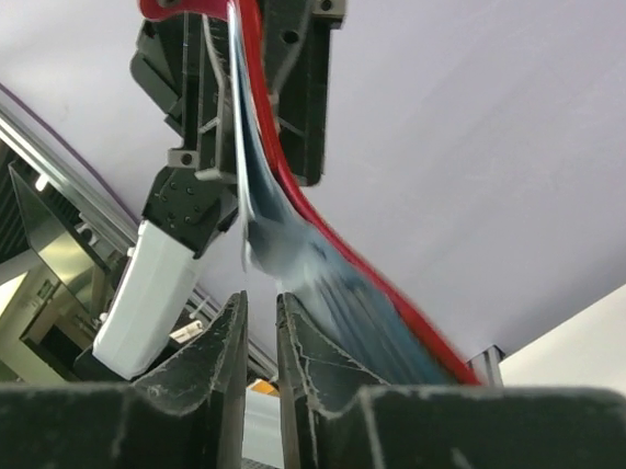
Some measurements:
Of the spot at pixel (538, 221) and the spot at pixel (595, 29), the shallower in depth is the spot at pixel (595, 29).
The distance from the camera to the spot at pixel (26, 64) comes out to 71.3 cm.
The estimated depth of the spot at pixel (411, 247) from the camera is 68.7 cm.
distance from the spot at pixel (595, 29) to the spot at pixel (532, 324) is roughly 37.7 cm
The extra depth of the spot at pixel (207, 86) over the spot at pixel (319, 362) is 13.7 cm.
